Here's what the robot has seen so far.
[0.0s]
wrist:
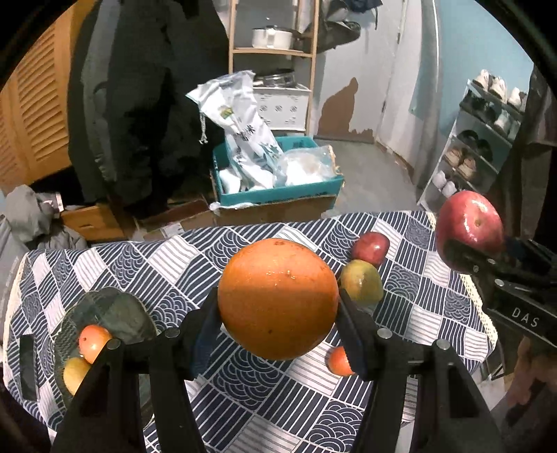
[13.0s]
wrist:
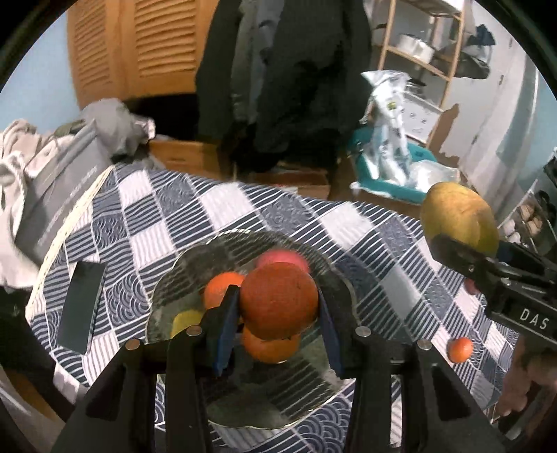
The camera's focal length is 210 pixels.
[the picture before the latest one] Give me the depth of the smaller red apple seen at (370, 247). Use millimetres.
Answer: ~337 mm.
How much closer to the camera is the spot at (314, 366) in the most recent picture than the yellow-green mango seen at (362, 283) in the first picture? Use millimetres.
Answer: 74 mm.
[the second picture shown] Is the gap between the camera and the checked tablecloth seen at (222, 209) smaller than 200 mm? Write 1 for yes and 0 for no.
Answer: 0
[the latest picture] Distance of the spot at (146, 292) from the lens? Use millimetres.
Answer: ~262 mm.
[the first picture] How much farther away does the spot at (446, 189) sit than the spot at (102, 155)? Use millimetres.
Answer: ~483 mm.
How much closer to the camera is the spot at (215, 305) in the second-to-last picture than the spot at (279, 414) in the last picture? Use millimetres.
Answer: 88 mm.
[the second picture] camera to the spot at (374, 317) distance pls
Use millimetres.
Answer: ~253 mm.
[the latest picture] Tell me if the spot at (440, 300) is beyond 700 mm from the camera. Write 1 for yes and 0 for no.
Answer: 0
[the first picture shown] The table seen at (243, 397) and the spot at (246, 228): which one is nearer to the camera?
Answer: The table seen at (243, 397).
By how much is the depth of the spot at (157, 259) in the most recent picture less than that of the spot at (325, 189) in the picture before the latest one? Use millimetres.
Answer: 296 mm.
